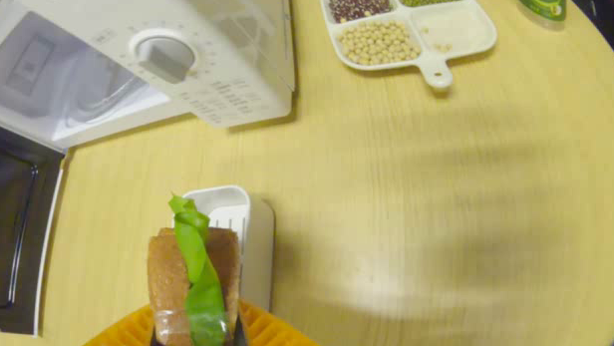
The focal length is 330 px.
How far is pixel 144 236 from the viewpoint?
297 millimetres

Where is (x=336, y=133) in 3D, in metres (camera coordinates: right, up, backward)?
(0.025, 0.036, -0.262)

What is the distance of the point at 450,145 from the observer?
0.732ft

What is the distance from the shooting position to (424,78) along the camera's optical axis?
0.249 metres

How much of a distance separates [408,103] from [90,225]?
1.321 ft

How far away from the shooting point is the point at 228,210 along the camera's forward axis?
0.244 metres

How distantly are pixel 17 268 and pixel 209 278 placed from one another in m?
0.421

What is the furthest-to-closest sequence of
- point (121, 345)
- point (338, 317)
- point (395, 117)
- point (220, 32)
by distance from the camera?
point (395, 117), point (338, 317), point (220, 32), point (121, 345)

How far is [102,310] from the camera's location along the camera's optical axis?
275 mm

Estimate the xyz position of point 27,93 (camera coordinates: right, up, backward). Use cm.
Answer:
(-41.4, 15.1, -33.4)

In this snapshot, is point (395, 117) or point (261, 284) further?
point (395, 117)

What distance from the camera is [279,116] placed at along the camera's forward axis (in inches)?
10.46

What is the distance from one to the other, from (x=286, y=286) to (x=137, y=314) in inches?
5.29

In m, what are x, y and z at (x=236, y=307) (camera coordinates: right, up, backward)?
(-0.024, -0.059, -0.112)

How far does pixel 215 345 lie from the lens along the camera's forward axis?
98 millimetres

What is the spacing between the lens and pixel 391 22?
0.268m

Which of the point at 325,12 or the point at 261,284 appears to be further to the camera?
the point at 325,12

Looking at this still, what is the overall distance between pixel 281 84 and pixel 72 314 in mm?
400

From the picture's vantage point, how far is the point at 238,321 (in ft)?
0.372

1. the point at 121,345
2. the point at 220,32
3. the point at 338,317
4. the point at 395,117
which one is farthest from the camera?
the point at 395,117

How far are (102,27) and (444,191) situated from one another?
0.252 m

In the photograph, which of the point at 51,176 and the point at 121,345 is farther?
the point at 51,176

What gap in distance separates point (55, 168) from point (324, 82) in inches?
17.18
